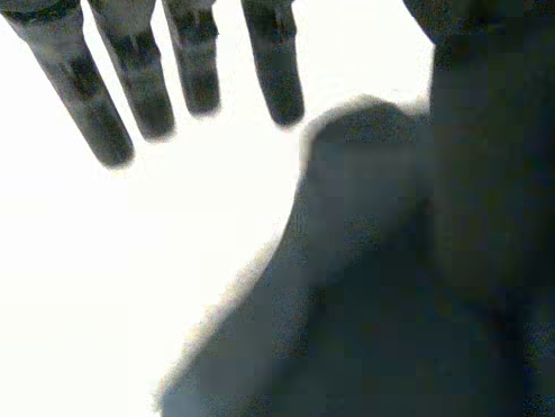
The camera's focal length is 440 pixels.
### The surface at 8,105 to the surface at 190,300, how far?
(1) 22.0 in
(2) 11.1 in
2

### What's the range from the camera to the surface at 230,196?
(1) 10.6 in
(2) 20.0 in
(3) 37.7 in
2

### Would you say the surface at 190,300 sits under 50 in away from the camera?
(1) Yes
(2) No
1

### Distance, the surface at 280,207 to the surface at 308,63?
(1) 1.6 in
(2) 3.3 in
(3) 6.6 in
3

